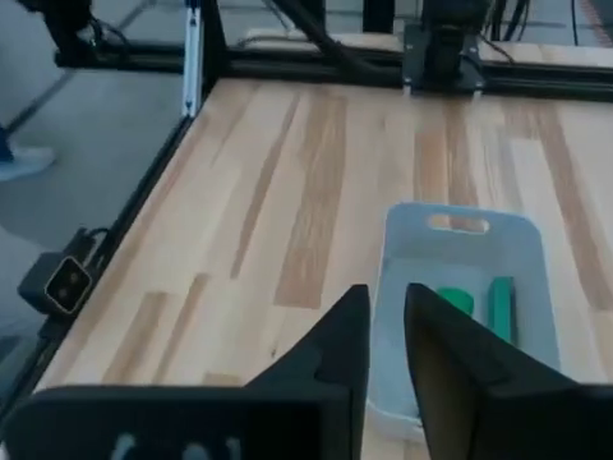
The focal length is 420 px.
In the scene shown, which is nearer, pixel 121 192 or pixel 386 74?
pixel 121 192

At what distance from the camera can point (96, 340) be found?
15.70 inches

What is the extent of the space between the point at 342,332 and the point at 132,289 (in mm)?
404

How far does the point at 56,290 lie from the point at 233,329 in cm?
16.1

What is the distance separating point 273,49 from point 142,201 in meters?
0.362

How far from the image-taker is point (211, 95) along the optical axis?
2.172 ft

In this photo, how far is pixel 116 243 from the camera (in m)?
0.474

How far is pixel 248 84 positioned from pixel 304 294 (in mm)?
406

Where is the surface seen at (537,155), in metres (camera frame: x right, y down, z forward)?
(0.309, -0.100, 0.524)

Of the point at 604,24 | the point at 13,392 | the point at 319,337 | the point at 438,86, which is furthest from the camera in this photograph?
the point at 604,24

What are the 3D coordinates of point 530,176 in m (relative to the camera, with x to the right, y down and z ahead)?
(0.285, -0.068, 0.498)

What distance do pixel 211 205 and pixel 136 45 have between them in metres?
0.404

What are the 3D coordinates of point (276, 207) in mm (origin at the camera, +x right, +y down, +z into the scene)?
(-34, -26, 495)

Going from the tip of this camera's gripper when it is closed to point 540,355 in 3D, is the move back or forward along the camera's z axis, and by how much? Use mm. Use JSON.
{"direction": "forward", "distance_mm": 199}

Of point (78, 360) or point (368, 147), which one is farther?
point (368, 147)

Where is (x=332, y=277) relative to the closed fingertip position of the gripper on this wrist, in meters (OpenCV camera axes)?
(0.007, 0.030, 0.317)

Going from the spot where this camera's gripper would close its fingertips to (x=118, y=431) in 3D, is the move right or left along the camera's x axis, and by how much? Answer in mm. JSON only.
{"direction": "left", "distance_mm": 38}

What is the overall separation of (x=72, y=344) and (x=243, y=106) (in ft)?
1.297

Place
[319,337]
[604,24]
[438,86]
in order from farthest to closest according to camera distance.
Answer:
1. [604,24]
2. [438,86]
3. [319,337]

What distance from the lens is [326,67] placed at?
26.12 inches

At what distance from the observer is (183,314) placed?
1.346 feet

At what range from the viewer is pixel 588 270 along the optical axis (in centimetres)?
40.3

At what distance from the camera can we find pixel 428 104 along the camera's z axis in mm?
613

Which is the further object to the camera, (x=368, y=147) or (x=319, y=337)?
(x=368, y=147)

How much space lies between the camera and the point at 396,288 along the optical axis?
40.7cm

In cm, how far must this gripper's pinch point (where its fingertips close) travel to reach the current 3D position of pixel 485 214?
29.4

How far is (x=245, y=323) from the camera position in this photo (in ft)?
1.307
